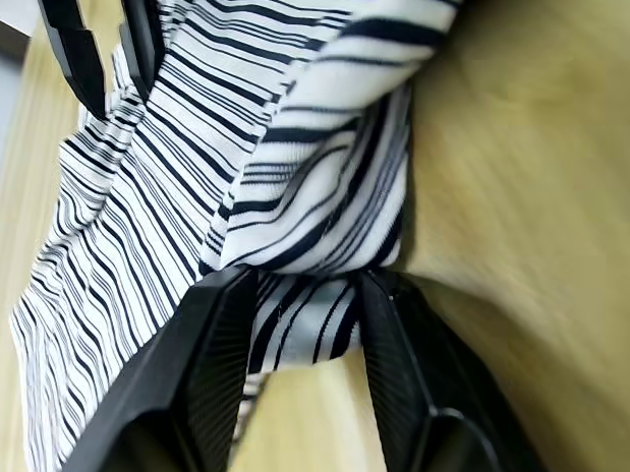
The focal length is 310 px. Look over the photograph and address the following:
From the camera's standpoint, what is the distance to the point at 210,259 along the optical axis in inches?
4.93

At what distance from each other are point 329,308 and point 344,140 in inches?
1.88

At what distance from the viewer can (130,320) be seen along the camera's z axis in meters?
0.159

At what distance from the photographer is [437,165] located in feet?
0.307

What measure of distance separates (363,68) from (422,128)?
30 millimetres

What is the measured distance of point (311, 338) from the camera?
0.089 meters

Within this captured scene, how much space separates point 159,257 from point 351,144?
0.114 metres

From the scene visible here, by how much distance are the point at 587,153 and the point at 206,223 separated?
5.10 inches

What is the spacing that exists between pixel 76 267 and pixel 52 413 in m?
0.097

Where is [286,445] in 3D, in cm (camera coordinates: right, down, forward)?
(-1.0, 7.5, 10.6)

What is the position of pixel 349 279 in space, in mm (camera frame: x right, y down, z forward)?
(10, 13, 90)

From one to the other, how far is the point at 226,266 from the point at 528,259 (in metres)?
0.083

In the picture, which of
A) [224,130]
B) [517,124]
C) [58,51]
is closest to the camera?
[517,124]

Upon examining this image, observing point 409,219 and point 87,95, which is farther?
point 87,95

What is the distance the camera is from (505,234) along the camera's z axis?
0.260 feet

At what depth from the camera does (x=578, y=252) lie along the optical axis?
2.74 inches

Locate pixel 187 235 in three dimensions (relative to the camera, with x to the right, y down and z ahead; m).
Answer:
(-0.058, 0.000, 0.141)

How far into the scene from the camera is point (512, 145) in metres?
0.083

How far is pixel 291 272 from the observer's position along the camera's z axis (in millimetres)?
92

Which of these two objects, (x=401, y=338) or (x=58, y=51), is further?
(x=58, y=51)

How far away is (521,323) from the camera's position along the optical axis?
0.238 feet

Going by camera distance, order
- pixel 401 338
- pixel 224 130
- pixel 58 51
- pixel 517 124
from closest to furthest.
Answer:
1. pixel 401 338
2. pixel 517 124
3. pixel 224 130
4. pixel 58 51

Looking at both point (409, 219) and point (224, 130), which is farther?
point (224, 130)
